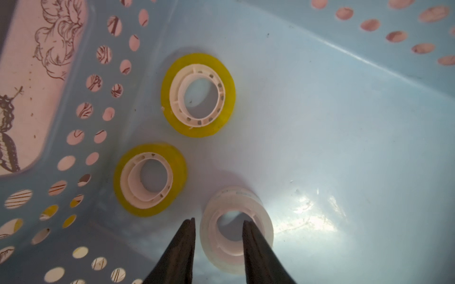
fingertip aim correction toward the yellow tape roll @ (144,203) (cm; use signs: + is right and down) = [-5.2, -0.1]
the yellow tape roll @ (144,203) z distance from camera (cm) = 11.0
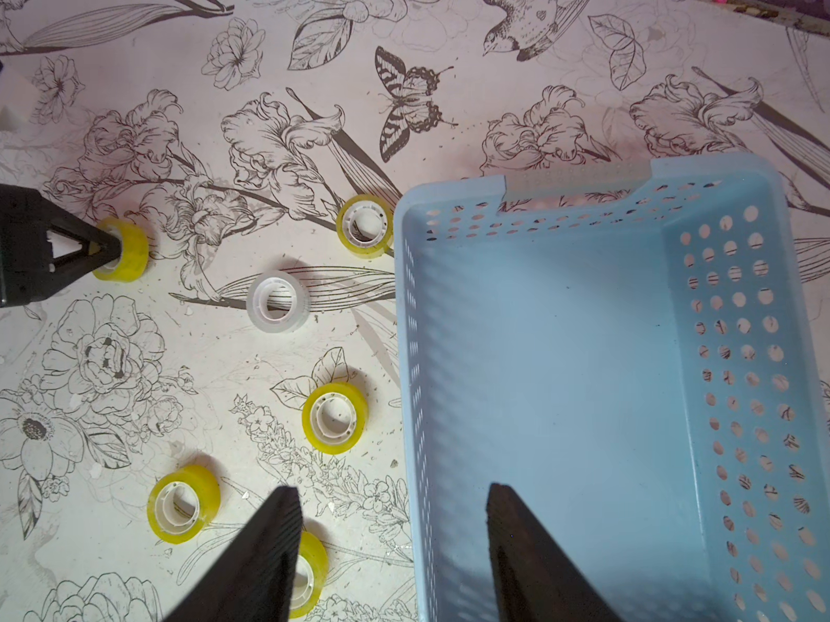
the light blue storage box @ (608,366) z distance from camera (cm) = 26.4
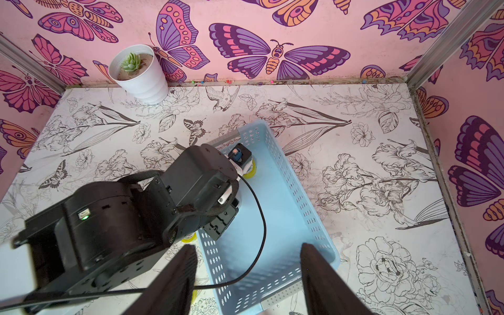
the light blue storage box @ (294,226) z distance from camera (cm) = 38.5
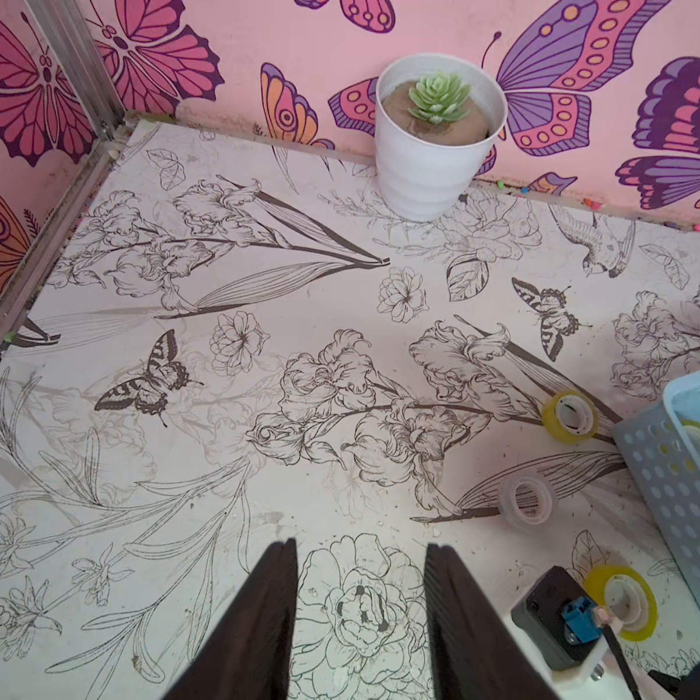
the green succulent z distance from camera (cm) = 37.8
